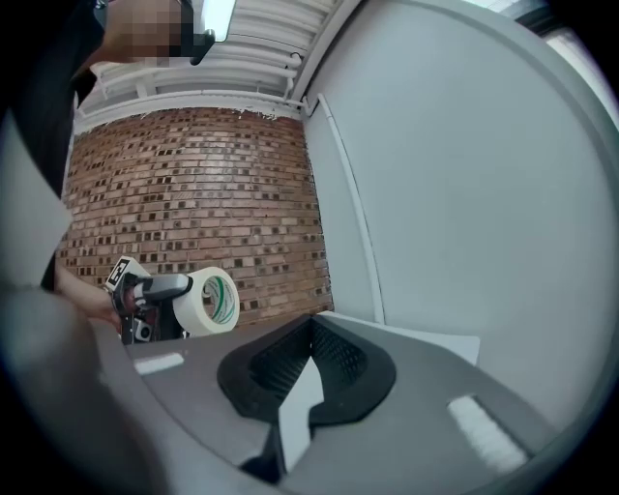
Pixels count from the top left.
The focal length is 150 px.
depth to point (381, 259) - 23.6 in.
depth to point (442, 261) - 14.7 in.
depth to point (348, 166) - 28.4 in.
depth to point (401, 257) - 20.1 in.
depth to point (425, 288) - 16.8 in.
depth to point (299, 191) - 40.4 in.
